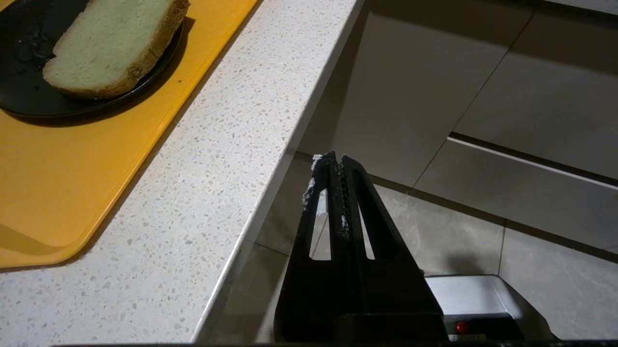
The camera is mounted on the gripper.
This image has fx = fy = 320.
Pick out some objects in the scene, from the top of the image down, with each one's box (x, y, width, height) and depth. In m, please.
bread slice: [43, 0, 147, 99]; 0.294 m
black plate: [0, 0, 183, 119]; 0.332 m
yellow tray: [0, 0, 256, 267]; 0.268 m

